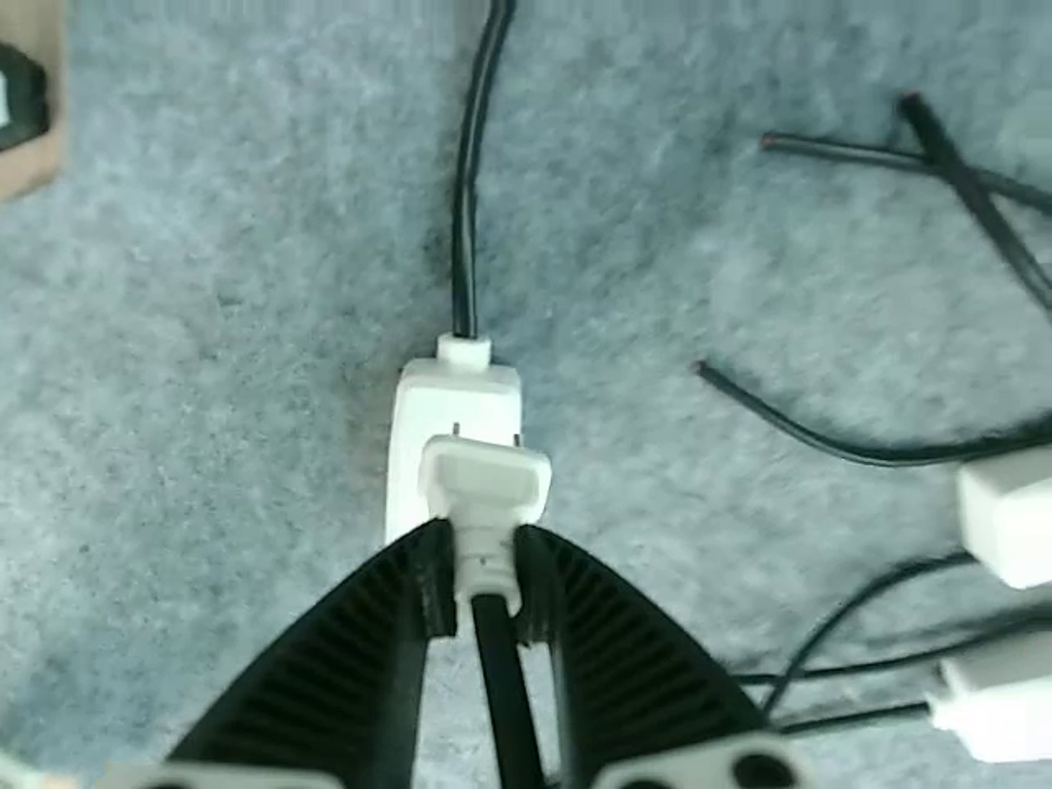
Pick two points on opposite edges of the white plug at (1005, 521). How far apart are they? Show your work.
Physical size ≈ 3.1 cm
Edge pixels: (1005, 456), (1005, 581)
Size in the image = 581 - 456 = 125 px
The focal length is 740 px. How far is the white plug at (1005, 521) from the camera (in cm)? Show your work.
Distance from the camera = focal length · physical size / size in the image = 740 · 3.1 / 125 = 18.4 cm
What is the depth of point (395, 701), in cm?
9.1
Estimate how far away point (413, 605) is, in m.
0.106
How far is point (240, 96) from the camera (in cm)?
15.2
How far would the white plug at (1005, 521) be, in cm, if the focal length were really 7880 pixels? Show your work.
Distance from the camera = focal length · physical size / size in the image = 7880 · 3.1 / 125 = 195.4 cm
